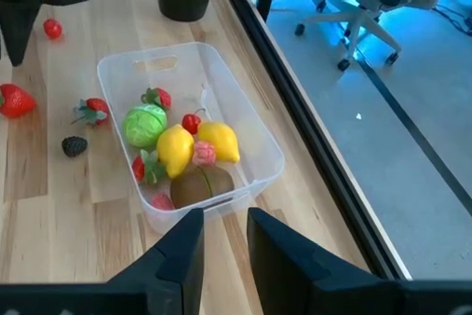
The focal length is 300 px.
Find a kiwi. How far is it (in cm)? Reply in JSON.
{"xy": [205, 182], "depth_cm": 30.4}
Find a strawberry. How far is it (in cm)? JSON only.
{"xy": [156, 97], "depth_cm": 36.2}
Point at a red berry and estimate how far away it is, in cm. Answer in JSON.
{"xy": [51, 26], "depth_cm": 42.7}
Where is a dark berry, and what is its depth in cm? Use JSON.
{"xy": [74, 144], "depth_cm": 33.6}
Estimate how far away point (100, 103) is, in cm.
35.5
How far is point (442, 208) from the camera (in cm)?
140.4
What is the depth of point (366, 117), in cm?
164.8
